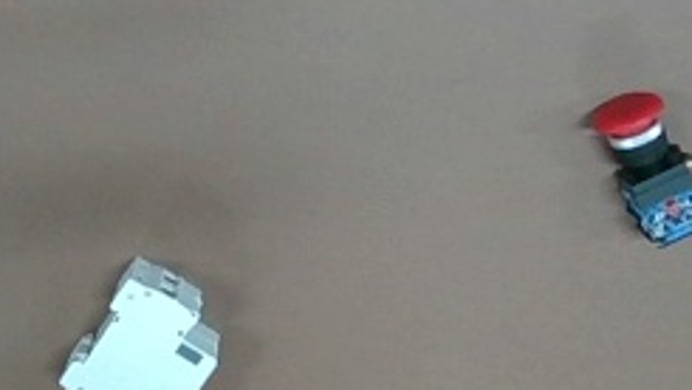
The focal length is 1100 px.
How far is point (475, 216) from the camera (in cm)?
60.9
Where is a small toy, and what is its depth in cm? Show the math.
Pixel: (659, 190)
Edge pixels: (621, 94), (681, 238)
Size in pixels = sqrt((681 - 621)^2 + (238 - 94)^2) = 156 px
True size: about 8.3 cm
Distance from the camera = focal length * true size / size in pixels = 1100 * 8.3 / 156 = 58.5 cm
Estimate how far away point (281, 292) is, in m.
0.617
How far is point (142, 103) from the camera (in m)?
0.595
